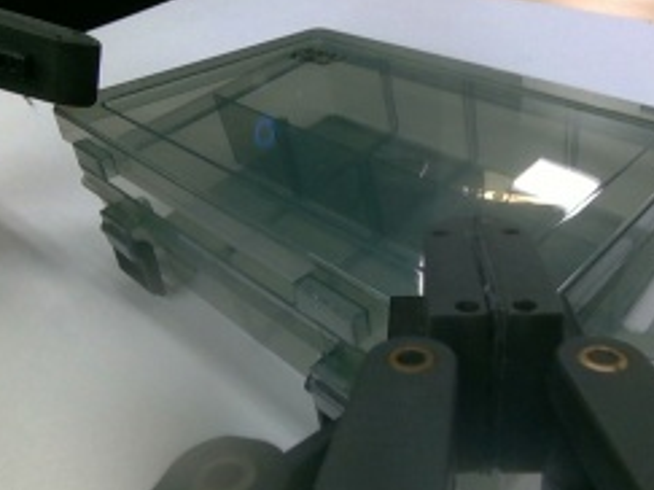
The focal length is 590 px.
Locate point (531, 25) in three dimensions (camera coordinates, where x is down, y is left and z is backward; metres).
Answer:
(-0.144, -0.133, -0.362)

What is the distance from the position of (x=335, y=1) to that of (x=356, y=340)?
397 millimetres

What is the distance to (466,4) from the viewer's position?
0.409 m

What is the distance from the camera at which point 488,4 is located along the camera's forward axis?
0.401m

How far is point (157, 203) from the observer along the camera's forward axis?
203 mm

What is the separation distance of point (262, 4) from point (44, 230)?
28.9cm

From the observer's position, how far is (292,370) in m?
0.194

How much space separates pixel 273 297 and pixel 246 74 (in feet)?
0.446

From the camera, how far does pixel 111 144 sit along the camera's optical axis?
0.216m

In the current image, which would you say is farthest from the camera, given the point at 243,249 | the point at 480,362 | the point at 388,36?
the point at 388,36

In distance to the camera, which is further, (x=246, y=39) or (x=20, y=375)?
(x=246, y=39)

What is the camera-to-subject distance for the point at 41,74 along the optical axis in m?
0.215

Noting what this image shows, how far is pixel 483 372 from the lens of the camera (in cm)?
7.6

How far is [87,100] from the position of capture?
223mm

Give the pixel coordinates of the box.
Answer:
[391, 176]

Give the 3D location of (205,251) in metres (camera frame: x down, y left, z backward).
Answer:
(0.002, 0.035, -0.182)

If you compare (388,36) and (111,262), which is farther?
(388,36)

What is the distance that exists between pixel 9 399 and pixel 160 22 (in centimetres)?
37.3
